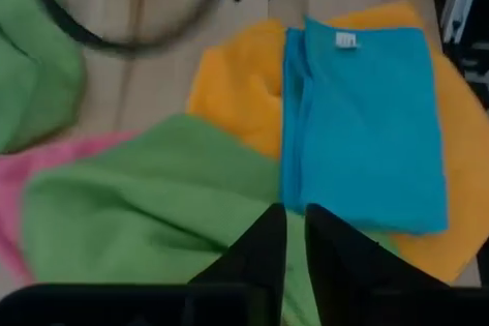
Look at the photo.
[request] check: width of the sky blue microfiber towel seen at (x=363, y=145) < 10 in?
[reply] Yes
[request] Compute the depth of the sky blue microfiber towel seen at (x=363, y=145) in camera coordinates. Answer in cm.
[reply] 29.3
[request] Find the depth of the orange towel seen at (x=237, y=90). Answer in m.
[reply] 0.312
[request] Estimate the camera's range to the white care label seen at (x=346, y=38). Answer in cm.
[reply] 32.7
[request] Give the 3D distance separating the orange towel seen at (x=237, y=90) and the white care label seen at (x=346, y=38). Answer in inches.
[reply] 4.7
